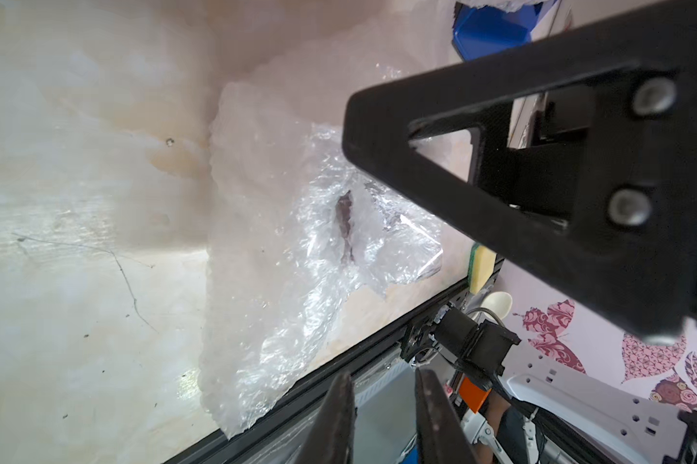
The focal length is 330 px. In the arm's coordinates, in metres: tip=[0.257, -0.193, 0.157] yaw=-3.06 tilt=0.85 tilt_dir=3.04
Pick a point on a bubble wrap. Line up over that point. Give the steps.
Bubble wrap: at (315, 232)
Where the gripper would land: (180, 208)
Offset right in the image ≈ 0.025 m
Offset up in the image ≈ 0.013 m, after correcting for the viewing angle (in raw pixels, the point is below the landing spot)
Image right, in the arm's axes = (cos(yaw), sin(yaw)) = (cos(-3.06), sin(-3.06)) = (-0.997, -0.082)
Image up, in the arm's axes = (-sin(yaw), cos(yaw)) = (0.082, -0.997)
Move = offset right × image right + offset up × image up = 0.025 × (-0.997, -0.082) + 0.013 × (0.082, -0.997) = (-0.024, -0.015) m
New position = tip + move = (0.257, -0.193) + (-0.024, -0.015) = (0.233, -0.208) m
Distance to move = √((-0.024)² + (-0.015)²) = 0.028 m
Already lined up (within 0.02 m)? 0.028 ≥ 0.02, so no
